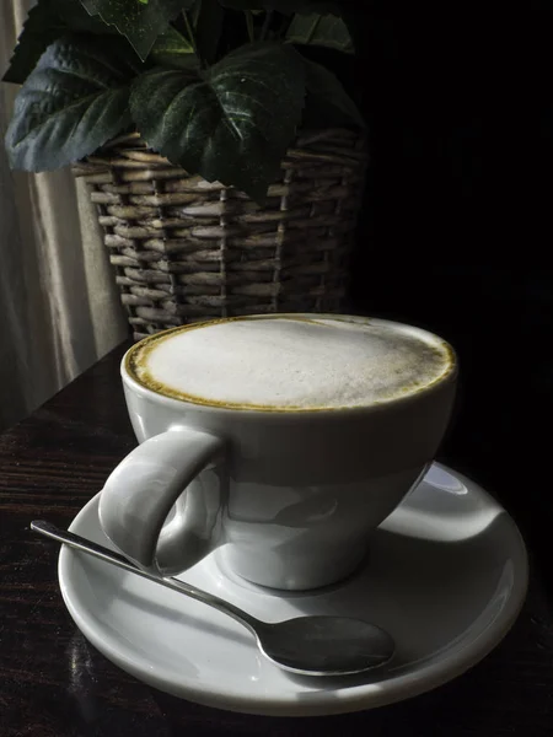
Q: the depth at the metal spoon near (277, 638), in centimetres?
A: 32.4 centimetres
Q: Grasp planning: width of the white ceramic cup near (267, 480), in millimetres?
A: 105 millimetres
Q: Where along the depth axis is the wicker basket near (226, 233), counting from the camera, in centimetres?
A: 56.7 centimetres
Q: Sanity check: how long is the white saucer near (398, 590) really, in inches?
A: 5.5 inches
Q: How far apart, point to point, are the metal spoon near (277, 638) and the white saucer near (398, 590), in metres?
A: 0.052 metres
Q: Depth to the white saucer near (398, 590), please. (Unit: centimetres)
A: 35.6 centimetres
